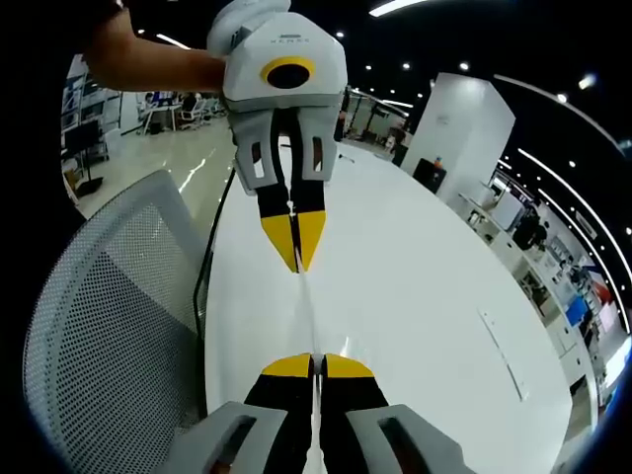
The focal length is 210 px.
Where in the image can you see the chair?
[110, 326]

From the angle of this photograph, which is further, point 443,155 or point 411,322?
point 443,155

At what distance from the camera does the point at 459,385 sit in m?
0.237

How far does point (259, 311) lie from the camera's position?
266mm

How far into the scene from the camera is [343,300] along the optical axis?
1.064 feet

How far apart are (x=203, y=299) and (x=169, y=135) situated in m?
5.050

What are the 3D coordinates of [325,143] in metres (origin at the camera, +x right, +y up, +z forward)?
(0.006, 0.080, 0.140)

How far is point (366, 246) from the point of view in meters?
0.465

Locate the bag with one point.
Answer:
(309, 306)

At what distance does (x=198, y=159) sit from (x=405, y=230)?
3109 millimetres

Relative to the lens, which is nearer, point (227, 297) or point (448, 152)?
point (227, 297)

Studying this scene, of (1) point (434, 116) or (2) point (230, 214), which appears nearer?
(2) point (230, 214)

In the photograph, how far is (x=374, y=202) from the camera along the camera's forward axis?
0.693 metres

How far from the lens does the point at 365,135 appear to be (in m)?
5.030

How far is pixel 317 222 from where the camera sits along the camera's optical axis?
6.37 inches

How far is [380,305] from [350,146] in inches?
62.95

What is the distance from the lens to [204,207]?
1754 mm

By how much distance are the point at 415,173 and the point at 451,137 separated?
28.71 inches

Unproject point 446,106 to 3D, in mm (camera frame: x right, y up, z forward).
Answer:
(1673, 1877, 1794)
